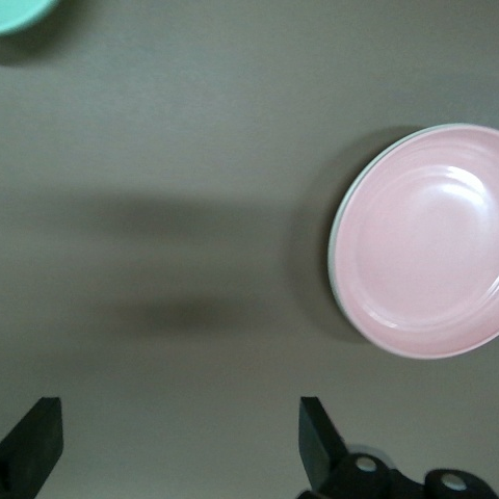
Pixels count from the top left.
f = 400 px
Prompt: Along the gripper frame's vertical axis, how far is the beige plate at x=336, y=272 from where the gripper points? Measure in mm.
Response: Shift 31 mm up.

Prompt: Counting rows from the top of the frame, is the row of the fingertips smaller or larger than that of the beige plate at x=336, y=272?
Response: The row number is larger for the fingertips.

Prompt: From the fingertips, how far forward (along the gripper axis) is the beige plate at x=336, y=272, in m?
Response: Estimated 0.176 m.

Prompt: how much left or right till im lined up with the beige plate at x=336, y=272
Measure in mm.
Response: Close to 118 mm to the right.

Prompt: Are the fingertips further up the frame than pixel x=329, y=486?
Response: Yes.

